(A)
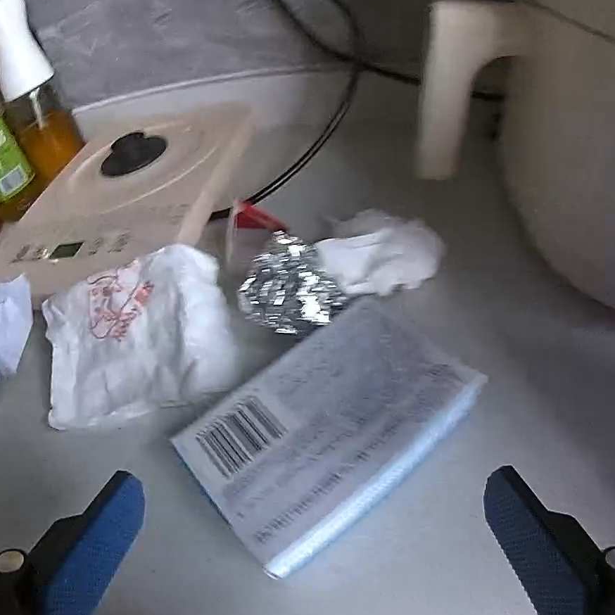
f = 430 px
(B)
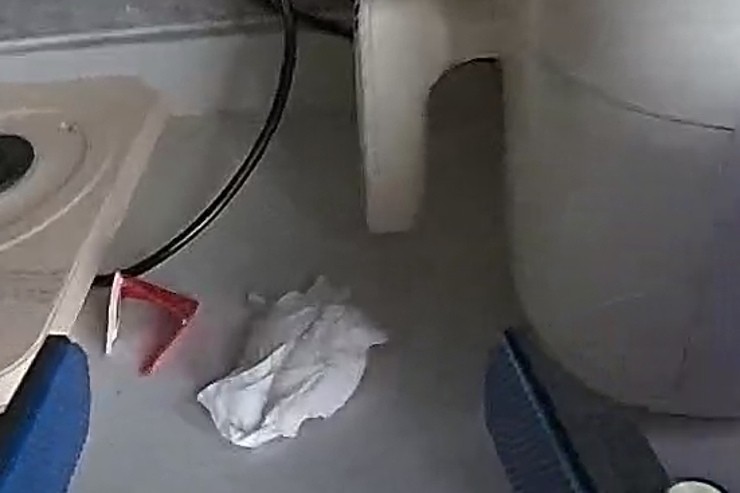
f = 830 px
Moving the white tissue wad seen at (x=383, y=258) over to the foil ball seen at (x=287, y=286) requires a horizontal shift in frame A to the left.
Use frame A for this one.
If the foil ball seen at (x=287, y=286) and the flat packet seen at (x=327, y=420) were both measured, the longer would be the flat packet.
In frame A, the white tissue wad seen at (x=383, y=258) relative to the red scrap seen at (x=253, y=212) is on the right.
